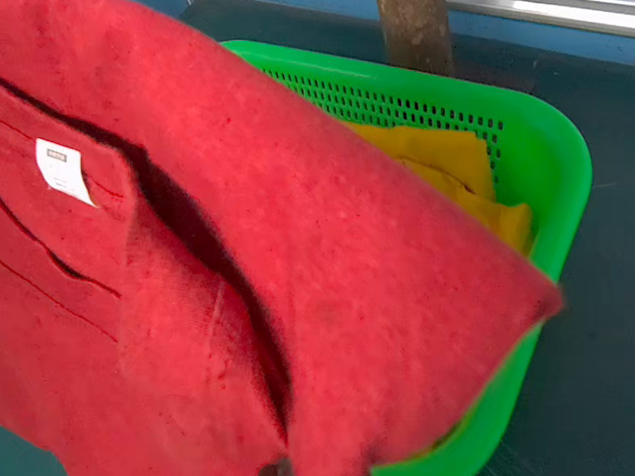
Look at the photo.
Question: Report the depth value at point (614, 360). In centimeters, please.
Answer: About 37.4cm.

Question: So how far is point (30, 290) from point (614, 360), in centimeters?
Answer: They're about 35.6cm apart.

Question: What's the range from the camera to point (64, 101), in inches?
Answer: Somewhere near 5.7in.

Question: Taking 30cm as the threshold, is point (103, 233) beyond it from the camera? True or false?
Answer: false

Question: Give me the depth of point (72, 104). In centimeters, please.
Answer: Roughly 14.4cm from the viewpoint.

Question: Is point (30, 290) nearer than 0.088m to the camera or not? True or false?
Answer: false

